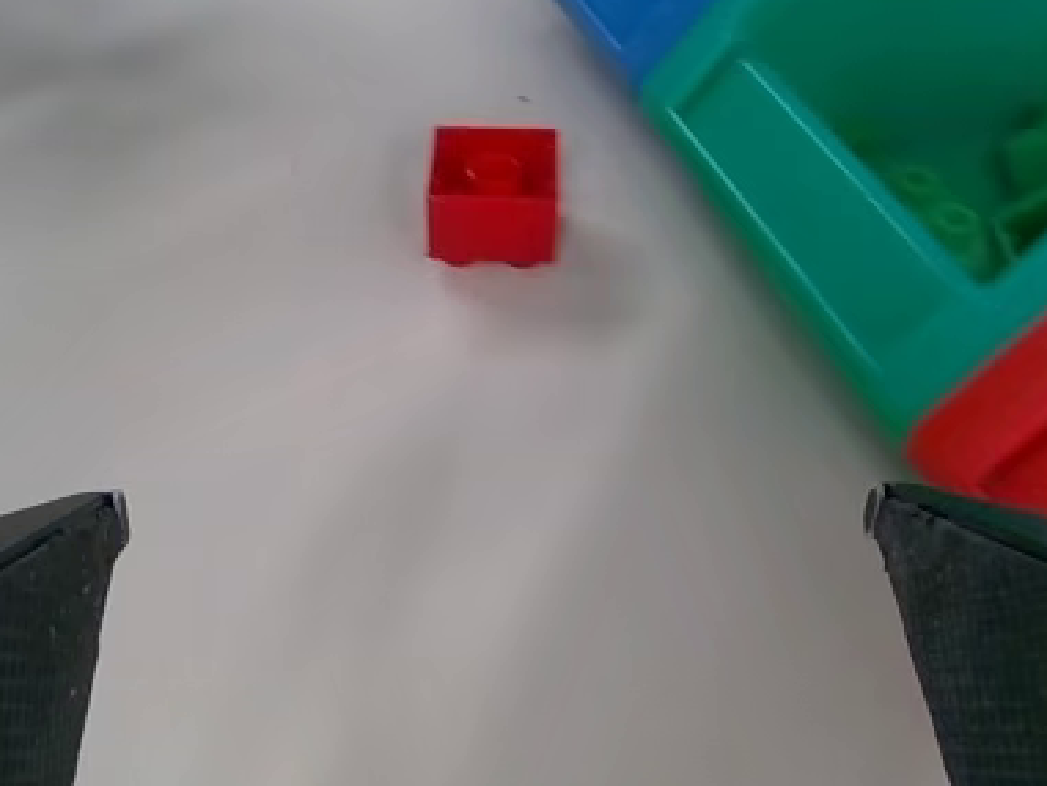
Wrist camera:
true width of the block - 3.3 centimetres
